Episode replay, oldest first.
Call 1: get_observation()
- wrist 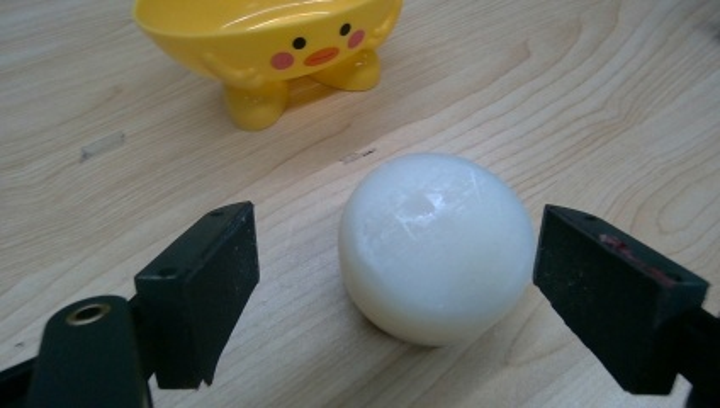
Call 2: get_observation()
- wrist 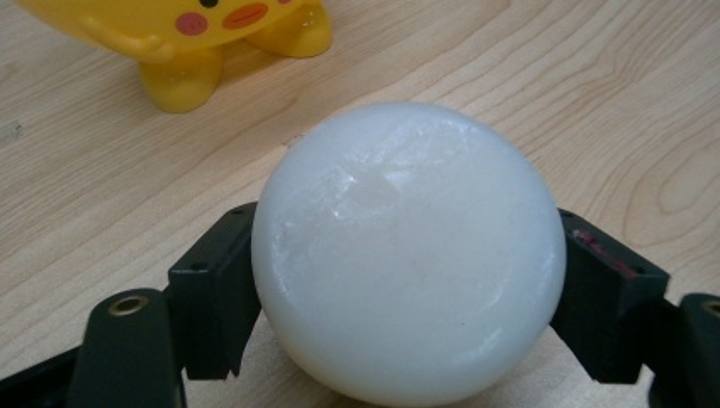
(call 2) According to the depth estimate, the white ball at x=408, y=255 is 0.069 meters from the camera.
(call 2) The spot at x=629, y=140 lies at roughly 0.152 meters from the camera.
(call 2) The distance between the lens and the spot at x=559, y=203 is 0.138 meters.
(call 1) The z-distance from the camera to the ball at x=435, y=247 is 0.112 meters.
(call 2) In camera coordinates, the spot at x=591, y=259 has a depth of 0.073 meters.
